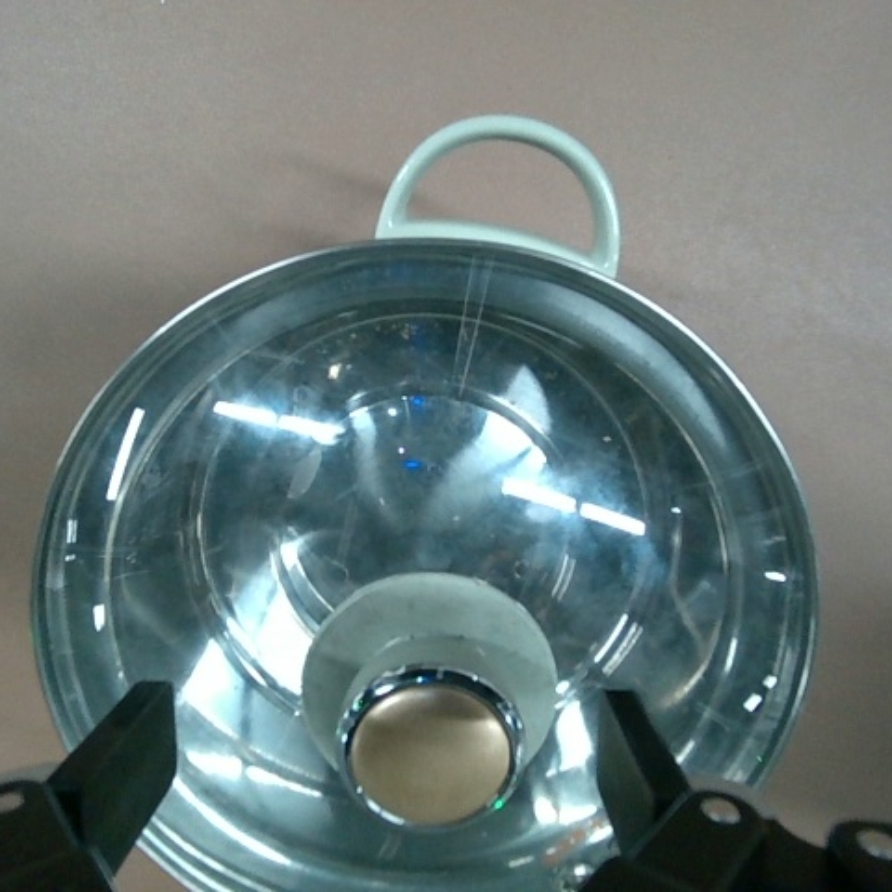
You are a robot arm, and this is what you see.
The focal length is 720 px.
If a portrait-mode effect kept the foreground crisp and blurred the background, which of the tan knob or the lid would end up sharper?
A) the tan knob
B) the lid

A)

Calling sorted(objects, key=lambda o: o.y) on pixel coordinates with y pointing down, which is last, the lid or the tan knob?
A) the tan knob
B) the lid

A)

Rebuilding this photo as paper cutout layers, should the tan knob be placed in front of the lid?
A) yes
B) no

A)

